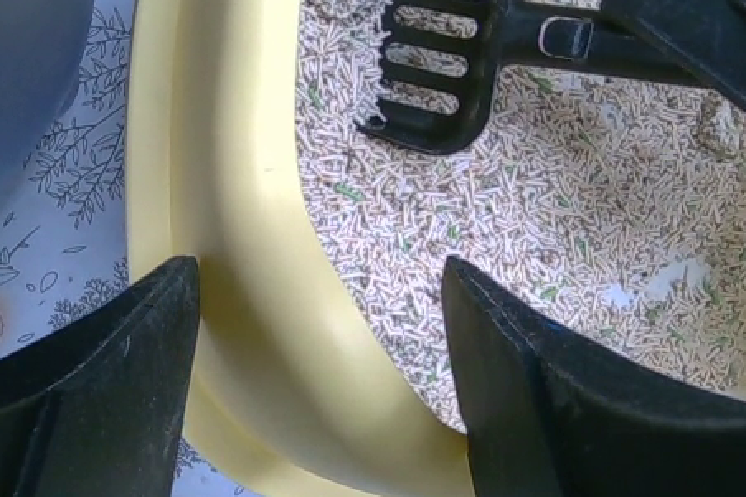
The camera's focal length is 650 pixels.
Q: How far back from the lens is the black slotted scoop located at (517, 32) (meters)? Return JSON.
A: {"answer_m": 0.232}
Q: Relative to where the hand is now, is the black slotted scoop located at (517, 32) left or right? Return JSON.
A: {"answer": "right"}
